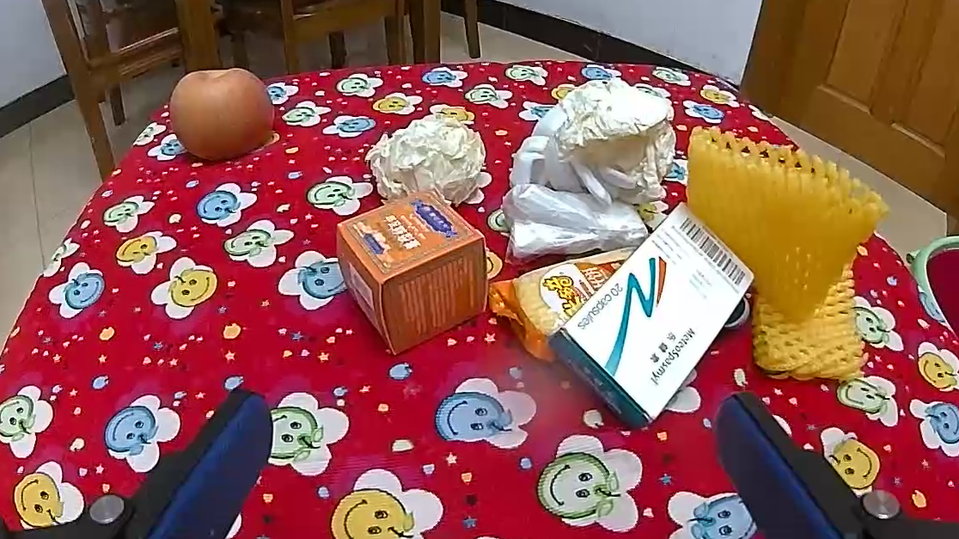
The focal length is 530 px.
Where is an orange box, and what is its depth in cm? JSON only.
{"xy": [411, 270], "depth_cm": 19.8}
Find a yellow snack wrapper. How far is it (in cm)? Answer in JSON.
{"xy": [548, 296], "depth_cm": 22.2}
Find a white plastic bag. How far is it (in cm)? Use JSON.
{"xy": [591, 171], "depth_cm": 25.8}
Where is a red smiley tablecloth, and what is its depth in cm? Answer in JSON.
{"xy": [419, 534], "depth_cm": 15.9}
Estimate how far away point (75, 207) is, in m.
1.200
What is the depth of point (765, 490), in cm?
8.1
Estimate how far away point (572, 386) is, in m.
0.210
